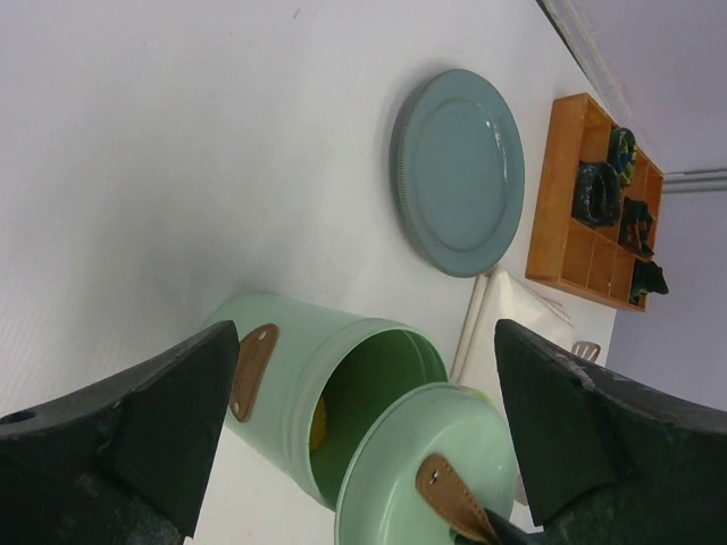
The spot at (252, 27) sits 33.1 cm from the camera.
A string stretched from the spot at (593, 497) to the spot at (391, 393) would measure 20.3 cm.
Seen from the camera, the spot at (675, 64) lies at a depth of 64.9 cm.
